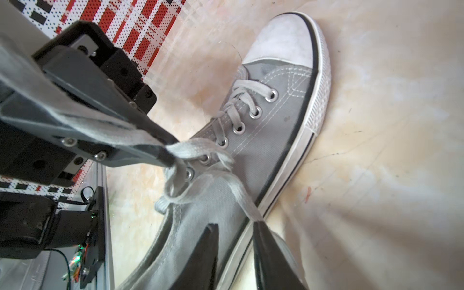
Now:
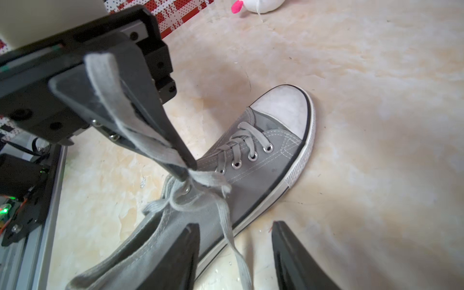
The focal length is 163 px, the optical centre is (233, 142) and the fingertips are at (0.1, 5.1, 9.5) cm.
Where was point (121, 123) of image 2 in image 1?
[53, 110]
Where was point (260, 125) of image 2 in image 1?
[255, 75]
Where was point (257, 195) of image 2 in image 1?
[275, 156]
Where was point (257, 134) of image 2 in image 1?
[253, 84]
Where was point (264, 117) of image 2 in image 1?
[257, 64]
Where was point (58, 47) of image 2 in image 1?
out of view
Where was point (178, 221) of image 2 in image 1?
[191, 211]
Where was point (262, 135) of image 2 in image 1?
[260, 84]
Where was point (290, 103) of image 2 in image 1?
[283, 32]
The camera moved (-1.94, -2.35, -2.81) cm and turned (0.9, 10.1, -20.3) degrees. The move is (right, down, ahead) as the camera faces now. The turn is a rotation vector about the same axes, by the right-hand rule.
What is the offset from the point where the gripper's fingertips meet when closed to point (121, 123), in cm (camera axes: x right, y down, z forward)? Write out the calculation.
Match in image 1: (53, 110)
Lens distortion: small
Corrected for the turn = (53, 110) rotated by (-0.9, -10.1, 20.3) degrees = (6, 24)
Shift in x = 6 − 121 = -115 px
Pixels from centre = 6 − 233 = -227 px
Depth = (focal length × move right − pixels from centre × move ahead) / shift = (163 × (-1.94) − (-227) × (-2.81)) / (-115) = (-316.22 − 637.87) / (-115) = -954.09 / (-115) = 8.3 cm
Right of the camera = (x − centre x) × depth / focal length = (121 − 233) × 8.3 / 163 = -5.7 cm
Down from the camera = (y − centre y) × depth / focal length = (123 − 142) × 8.3 / 163 = -1.0 cm
Offset = (right, down, depth) − fingertips = (-5.7, -1.0, 8.3) − (0.1, 5.1, 9.5) = (-5.8, -6.1, -1.2) cm
Would closing now pinch that exact spot? no
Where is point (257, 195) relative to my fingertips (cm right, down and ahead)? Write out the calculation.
Match in image 1: (275, 156)
Lens distortion: small, but non-square pixels can throw off triangulation
Depth by eye ≈ 14.0 cm
Right of the camera ≈ 2.1 cm
Down from the camera ≈ 4.3 cm
Offset = (right, down, depth) − fingertips = (2.1, 4.3, 14.0) − (0.1, 5.1, 9.5) = (2.0, -0.8, 4.5) cm
Would closing now pinch that exact spot? no
